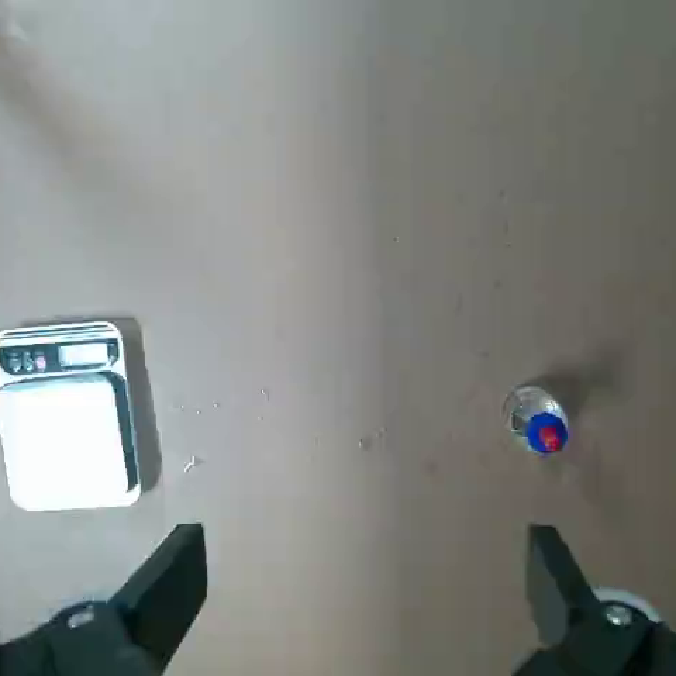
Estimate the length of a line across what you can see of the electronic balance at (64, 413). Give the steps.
Actual size ≈ 20.5 cm
Edge pixels: (55, 324), (74, 509)
Apparent size = √((74 − 55)² + (509 − 324)²) = 186 px
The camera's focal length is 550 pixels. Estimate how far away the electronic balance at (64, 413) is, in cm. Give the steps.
Depth = focal length × actual size ÷ apparent size = 550 × 20.5 ÷ 186 = 60.6 cm
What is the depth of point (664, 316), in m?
0.573
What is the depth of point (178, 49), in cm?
57.6
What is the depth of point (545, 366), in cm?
58.4
